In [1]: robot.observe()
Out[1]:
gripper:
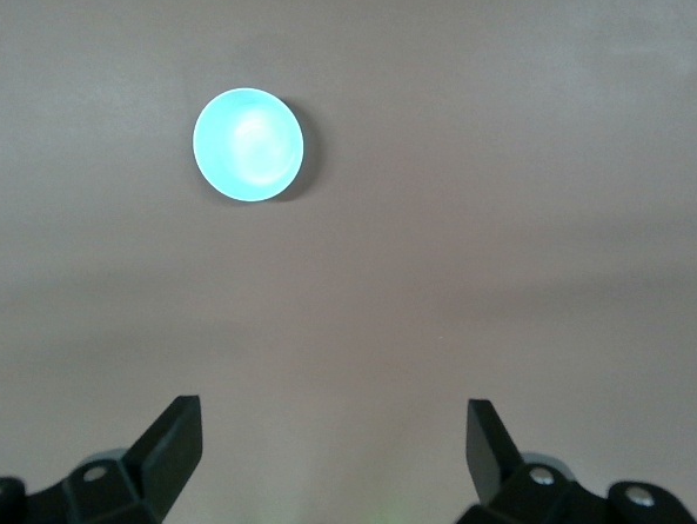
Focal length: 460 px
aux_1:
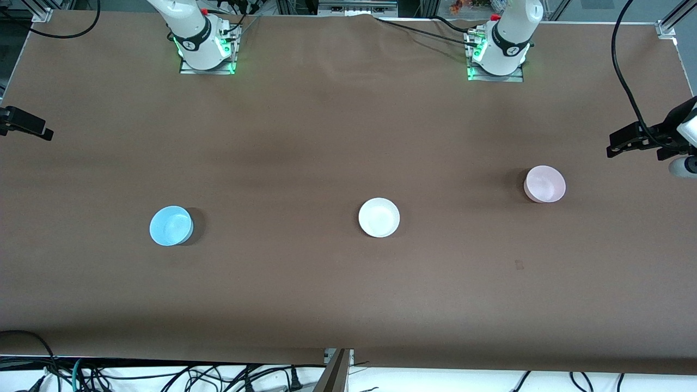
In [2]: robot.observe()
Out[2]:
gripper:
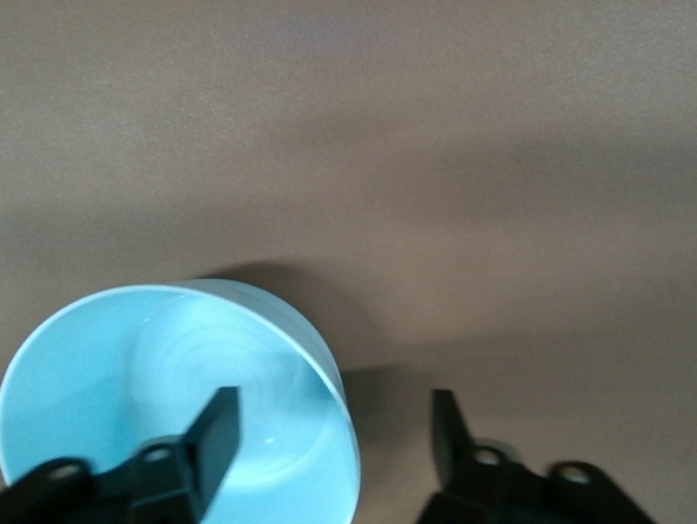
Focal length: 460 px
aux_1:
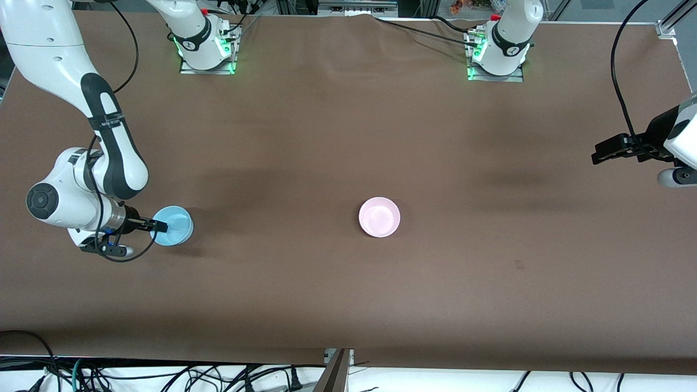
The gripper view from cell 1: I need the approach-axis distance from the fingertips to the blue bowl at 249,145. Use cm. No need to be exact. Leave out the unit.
39
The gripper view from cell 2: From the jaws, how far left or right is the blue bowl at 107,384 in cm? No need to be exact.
left by 9
